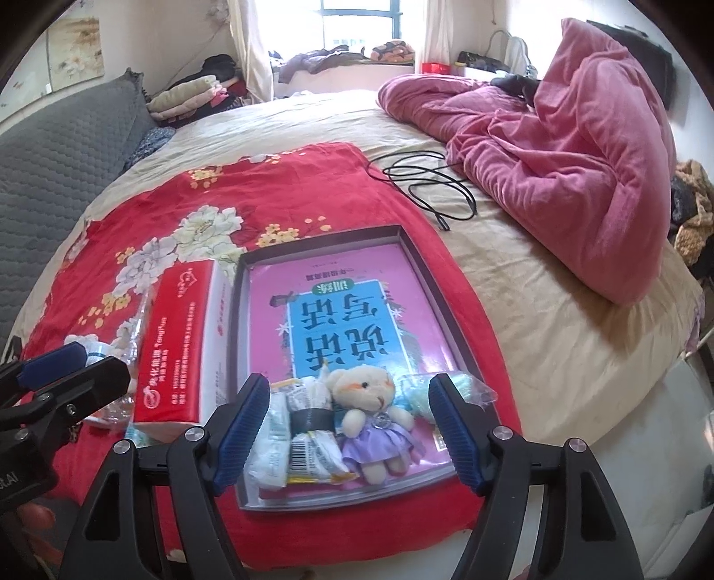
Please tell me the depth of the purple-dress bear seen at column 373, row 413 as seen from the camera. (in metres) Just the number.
0.212
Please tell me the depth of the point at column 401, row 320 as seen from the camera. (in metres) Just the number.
0.302
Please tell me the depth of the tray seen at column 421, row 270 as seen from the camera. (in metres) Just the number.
0.325
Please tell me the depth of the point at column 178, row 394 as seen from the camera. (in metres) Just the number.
0.175
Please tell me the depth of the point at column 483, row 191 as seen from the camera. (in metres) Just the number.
0.493
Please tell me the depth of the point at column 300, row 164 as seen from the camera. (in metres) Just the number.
0.565
